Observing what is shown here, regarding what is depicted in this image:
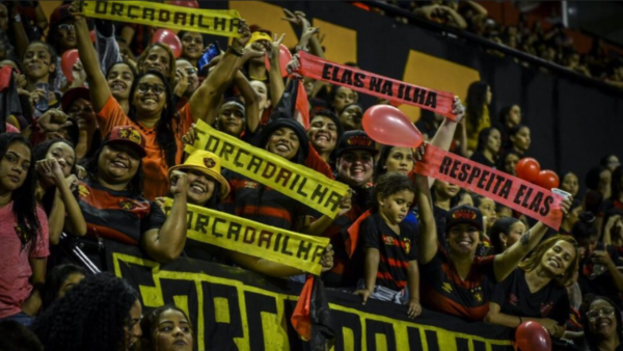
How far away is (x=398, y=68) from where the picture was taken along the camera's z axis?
20.1 metres

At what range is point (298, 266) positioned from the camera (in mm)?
9943

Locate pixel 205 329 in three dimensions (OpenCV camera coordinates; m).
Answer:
(-0.55, 0.79, 9.44)

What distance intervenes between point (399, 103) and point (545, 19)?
58.6 ft

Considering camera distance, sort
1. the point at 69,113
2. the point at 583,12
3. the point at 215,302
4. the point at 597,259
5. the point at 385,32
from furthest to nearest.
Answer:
the point at 583,12 > the point at 385,32 > the point at 597,259 > the point at 69,113 > the point at 215,302

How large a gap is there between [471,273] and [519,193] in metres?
0.60

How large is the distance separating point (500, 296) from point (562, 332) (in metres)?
0.52

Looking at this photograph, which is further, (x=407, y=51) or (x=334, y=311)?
(x=407, y=51)

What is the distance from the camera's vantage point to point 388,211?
11.1 meters

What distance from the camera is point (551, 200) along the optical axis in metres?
11.7

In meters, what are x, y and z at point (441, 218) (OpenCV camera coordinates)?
(0.91, 0.30, 12.74)

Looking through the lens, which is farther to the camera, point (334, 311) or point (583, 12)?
point (583, 12)

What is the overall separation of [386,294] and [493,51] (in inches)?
454

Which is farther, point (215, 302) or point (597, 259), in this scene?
point (597, 259)

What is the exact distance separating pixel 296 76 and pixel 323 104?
3.73 meters

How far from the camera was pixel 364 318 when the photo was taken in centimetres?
1055

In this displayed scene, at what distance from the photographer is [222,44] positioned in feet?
57.4

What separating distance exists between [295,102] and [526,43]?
485 inches

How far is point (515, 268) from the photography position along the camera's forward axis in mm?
12008

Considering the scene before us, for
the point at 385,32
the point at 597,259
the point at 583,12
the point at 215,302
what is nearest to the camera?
the point at 215,302

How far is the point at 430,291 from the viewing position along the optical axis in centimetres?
1148

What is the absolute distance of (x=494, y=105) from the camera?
21656 mm

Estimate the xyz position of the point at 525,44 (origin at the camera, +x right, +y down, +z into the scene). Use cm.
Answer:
(282, -173, 2412)
